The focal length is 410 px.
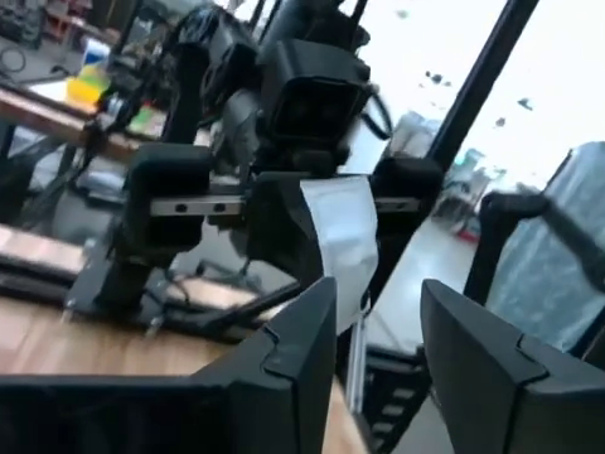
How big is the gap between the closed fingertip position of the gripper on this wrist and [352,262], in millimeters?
90

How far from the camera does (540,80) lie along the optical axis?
3.553m

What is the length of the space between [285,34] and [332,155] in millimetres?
89

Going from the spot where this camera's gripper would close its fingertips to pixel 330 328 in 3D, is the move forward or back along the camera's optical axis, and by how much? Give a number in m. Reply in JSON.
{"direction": "back", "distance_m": 0.019}

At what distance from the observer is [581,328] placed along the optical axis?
175.4cm

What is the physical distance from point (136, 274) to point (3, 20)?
5635mm

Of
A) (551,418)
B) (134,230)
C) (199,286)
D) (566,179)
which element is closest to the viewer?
(551,418)

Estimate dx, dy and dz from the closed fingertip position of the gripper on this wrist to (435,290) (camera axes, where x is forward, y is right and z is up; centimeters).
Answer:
(-1.5, 1.0, 0.5)

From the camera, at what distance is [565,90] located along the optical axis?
3.421 metres

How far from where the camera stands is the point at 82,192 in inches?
97.15

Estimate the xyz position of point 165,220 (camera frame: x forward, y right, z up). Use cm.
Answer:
(23.9, -7.6, 0.4)

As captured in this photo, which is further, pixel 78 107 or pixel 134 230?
pixel 78 107

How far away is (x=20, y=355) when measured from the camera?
1.600ft

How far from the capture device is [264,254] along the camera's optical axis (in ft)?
0.784

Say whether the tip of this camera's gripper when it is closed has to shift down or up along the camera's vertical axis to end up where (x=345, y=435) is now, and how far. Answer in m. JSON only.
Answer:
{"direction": "down", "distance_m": 0.278}

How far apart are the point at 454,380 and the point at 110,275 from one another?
1.924ft

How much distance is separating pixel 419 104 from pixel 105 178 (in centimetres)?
323.8

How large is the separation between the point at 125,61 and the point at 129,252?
204.6 cm

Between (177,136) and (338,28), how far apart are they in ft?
1.106

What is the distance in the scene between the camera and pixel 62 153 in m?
2.406

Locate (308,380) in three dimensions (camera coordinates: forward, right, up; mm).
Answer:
(67, 1, -25)

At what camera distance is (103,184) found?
8.542 feet

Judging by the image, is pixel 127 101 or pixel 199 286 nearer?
pixel 199 286

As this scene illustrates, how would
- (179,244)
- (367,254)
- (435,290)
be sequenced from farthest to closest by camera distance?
(179,244)
(367,254)
(435,290)

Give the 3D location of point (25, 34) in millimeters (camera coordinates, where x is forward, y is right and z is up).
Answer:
(4856, -3061, 2141)

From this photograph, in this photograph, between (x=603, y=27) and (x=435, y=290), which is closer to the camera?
(x=435, y=290)

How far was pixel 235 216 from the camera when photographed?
0.239 meters
